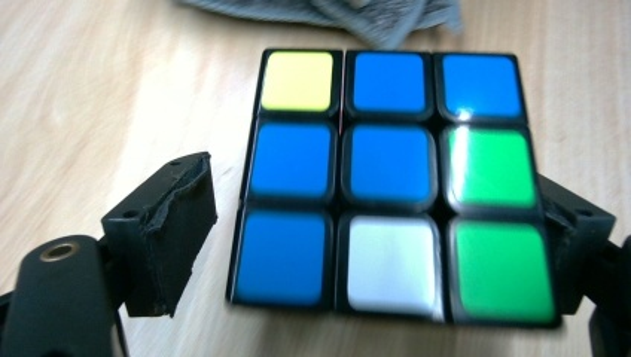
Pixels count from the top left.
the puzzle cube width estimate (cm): 5.0
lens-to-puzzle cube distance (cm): 5.6
